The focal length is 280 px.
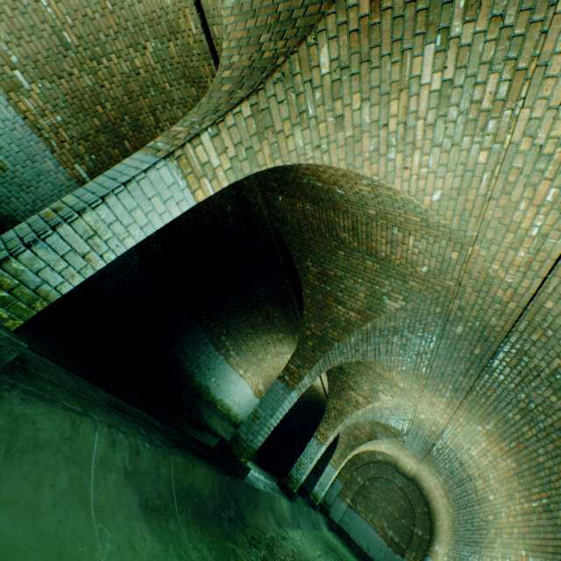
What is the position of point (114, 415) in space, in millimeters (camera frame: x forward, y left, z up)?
(2922, 1730, -1402)

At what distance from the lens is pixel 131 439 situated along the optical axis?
2801 mm

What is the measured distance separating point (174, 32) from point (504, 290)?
6410 mm

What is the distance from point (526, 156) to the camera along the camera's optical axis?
8.87 ft

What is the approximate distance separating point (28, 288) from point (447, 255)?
481 cm

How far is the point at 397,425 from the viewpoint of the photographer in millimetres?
10641

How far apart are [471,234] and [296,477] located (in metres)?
8.98

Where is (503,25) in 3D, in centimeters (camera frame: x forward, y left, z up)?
(227, -180, 206)

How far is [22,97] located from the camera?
4.91 m

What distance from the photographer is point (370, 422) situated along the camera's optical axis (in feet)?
41.9

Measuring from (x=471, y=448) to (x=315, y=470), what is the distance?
12855 mm

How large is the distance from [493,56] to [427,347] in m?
5.12

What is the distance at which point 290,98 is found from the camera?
8.63 ft

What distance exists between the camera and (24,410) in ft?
6.22

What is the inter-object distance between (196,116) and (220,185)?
66 cm

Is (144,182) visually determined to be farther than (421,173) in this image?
No

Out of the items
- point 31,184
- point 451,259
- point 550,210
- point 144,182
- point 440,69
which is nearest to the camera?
point 144,182

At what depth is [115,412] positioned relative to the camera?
3.00m

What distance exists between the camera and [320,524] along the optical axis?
1179cm

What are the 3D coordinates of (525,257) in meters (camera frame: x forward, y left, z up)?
(3.35, -2.92, 0.28)

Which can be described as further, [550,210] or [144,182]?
[550,210]

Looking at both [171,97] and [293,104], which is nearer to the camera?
[293,104]

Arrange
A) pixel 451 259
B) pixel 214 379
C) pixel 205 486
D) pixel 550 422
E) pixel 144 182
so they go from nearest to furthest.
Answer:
1. pixel 144 182
2. pixel 205 486
3. pixel 451 259
4. pixel 550 422
5. pixel 214 379
